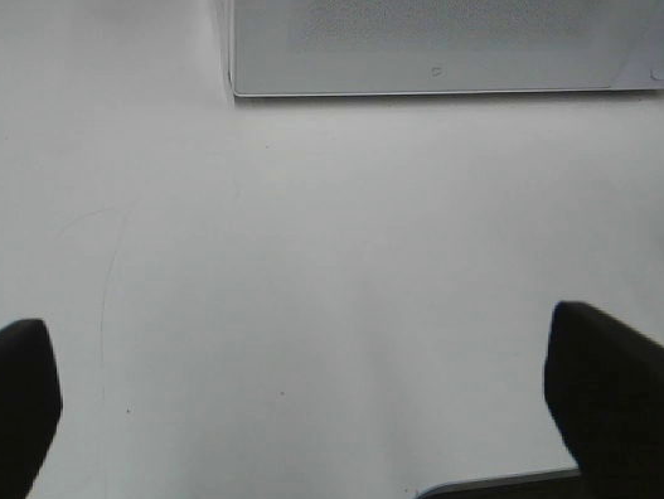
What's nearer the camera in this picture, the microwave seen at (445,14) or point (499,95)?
Of the microwave seen at (445,14) and point (499,95), the one in front from the camera's view is the microwave seen at (445,14).
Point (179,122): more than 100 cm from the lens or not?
Nope
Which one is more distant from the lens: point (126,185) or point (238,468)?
Between point (126,185) and point (238,468), the one lying at greater depth is point (126,185).
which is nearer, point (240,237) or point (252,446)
Looking at point (240,237) and point (252,446), the camera sits closer to point (252,446).
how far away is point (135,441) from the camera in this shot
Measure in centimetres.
In camera coordinates, point (135,441) has a depth of 35.3 cm.
